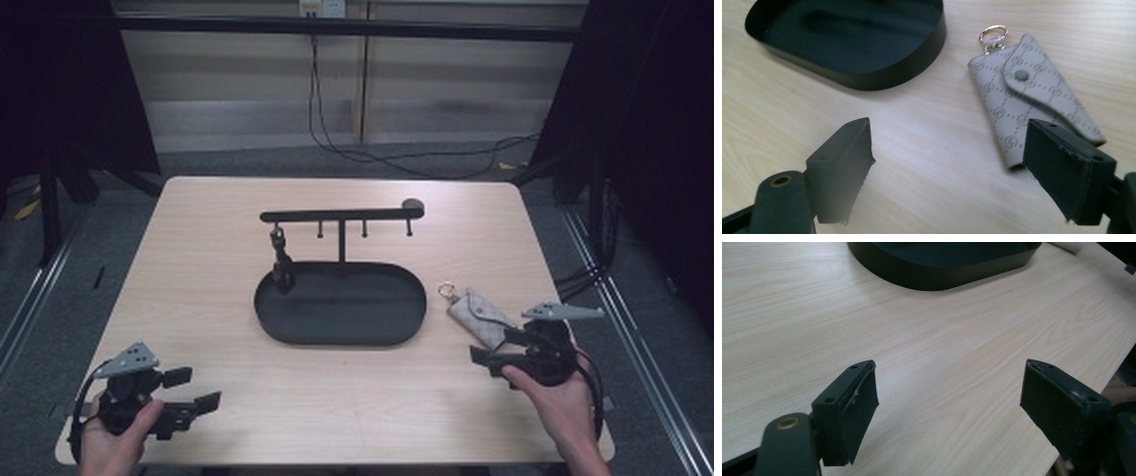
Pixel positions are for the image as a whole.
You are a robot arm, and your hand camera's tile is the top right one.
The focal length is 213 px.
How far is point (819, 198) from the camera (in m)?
0.067
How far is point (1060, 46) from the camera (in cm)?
20.3
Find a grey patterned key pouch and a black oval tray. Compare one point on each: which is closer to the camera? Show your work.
Grey patterned key pouch: at (1024, 102), depth ≈ 15.8 cm
Black oval tray: at (869, 73), depth ≈ 19.7 cm
Comparison: 15.8 < 19.7
Closer: grey patterned key pouch
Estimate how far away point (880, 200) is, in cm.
16.8
